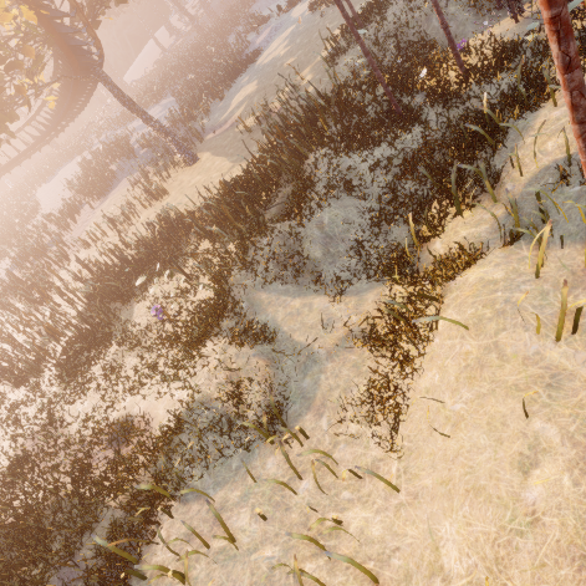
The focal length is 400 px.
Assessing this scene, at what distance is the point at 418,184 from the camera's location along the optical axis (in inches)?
461

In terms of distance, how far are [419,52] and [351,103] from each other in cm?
366

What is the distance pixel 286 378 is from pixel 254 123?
17.1 m

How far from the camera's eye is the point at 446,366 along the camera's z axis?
718cm

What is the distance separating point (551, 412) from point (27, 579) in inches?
431

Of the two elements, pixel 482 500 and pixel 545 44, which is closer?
pixel 482 500

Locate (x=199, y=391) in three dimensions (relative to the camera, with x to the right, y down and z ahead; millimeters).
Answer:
(-2344, 2485, 9739)

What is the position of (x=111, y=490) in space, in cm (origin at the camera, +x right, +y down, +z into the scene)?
(-415, 453, 867)

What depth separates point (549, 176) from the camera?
8828mm

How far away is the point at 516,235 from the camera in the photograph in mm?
7920

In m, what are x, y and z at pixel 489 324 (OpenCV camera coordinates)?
(3.36, 0.56, 6.92)

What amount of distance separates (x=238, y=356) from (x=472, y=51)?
11.9 metres

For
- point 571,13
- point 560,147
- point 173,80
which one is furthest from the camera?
point 173,80

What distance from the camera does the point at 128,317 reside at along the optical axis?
48.5 ft

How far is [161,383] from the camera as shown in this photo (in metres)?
11.0

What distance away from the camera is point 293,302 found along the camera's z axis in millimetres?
10946

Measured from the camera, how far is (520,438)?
5.42 metres

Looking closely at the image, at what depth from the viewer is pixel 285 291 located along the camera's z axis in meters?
11.4

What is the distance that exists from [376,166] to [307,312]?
5.01 metres

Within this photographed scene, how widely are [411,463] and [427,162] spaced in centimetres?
837

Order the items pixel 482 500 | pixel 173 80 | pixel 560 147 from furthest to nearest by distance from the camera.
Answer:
pixel 173 80, pixel 560 147, pixel 482 500

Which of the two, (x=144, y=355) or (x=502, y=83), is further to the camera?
(x=144, y=355)

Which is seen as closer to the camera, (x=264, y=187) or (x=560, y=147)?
(x=560, y=147)
